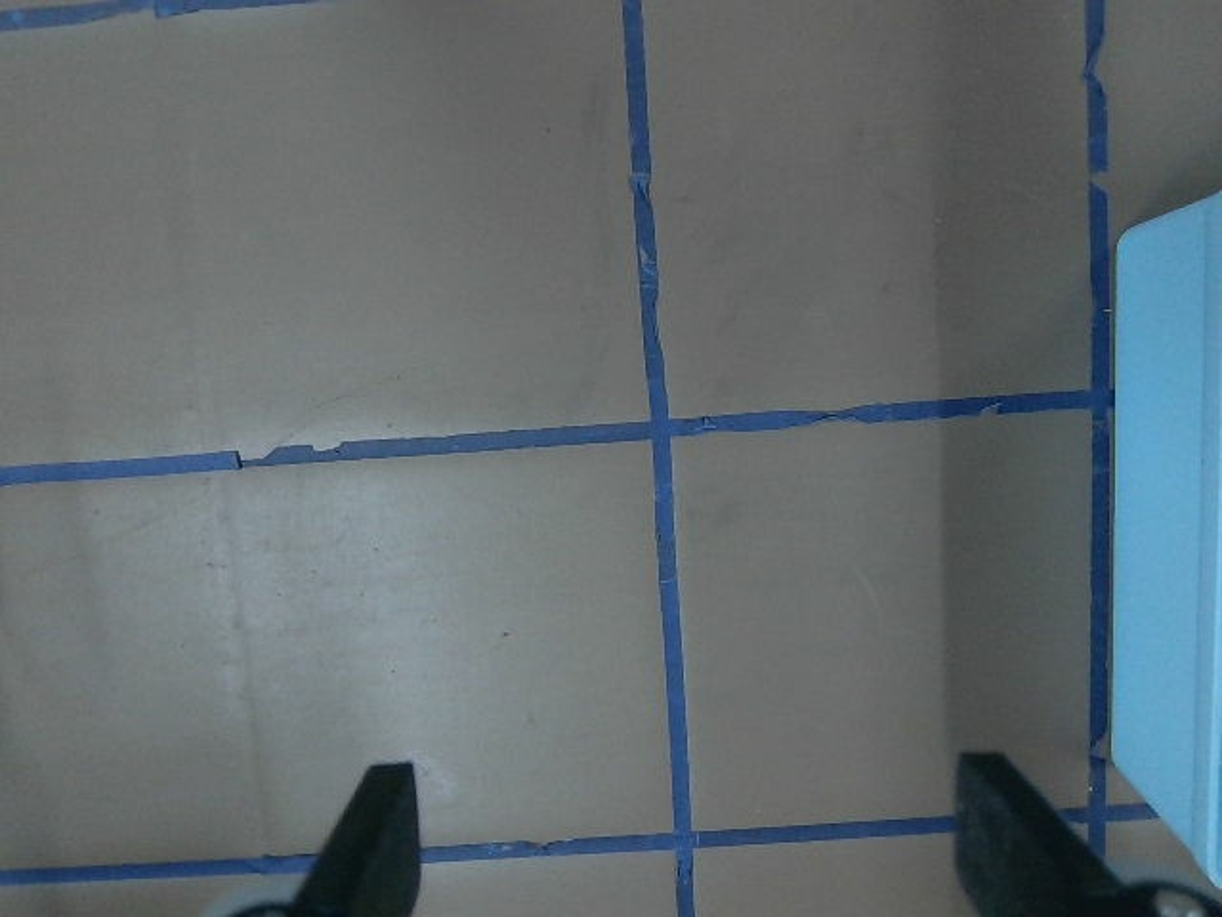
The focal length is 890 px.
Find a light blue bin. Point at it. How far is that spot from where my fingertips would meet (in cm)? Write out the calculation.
Where the fingertips would meet: at (680, 778), depth ≈ 16.0 cm
Light blue bin: at (1169, 262), depth ≈ 42.6 cm
Ahead = object depth - fingertip depth = 42.6 - 16.0 = 26.6 cm
Right of the fingertips ≈ 25.5 cm
Down from the fingertips ≈ -15.2 cm
Straight-line distance = sqrt(ahead^2 + right^2 + down^2) = sqrt(26.6^2 + 25.5^2 + (-15.2)^2) = 39.9 cm
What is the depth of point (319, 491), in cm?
49.1
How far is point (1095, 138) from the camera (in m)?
0.46
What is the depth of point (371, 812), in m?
0.13
